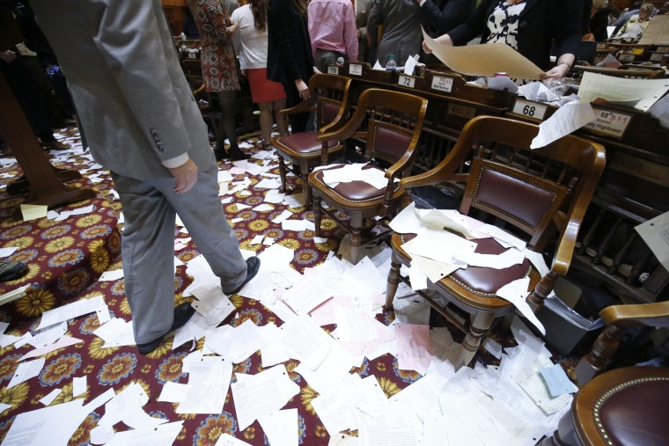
> If I'm looking through this camera, how far away is the gray trousers? Give it in m.
1.2 m.
> Could you tell me how long the wooden chair located at x=512, y=206 is in the real world? Give it in m.
0.9 m.
> What would a ruler say the brown leather seat cushion located at x=486, y=274 is, lengthwise? Give it in m.
0.4 m.
> the gray trousers how wide
Give it in m.
0.5 m.
> What's the physical length of the large sheet of paper held located at x=484, y=59? Give it in m.
0.5 m.
> Give me the width of the wooden chair located at x=512, y=206, please. Give it in m.
0.6 m.
